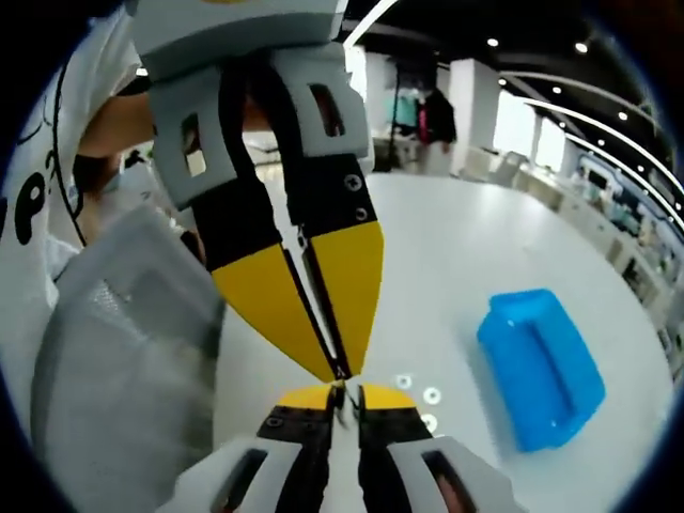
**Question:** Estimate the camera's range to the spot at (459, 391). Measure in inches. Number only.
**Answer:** 6.8

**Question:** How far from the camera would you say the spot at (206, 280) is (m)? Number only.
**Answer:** 0.241

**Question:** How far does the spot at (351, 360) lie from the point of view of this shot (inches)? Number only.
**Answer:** 2.9

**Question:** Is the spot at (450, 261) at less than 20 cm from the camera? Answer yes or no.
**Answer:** No

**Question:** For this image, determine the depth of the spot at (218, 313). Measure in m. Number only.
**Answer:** 0.246

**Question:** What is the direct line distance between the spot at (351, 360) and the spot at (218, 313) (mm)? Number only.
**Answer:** 235

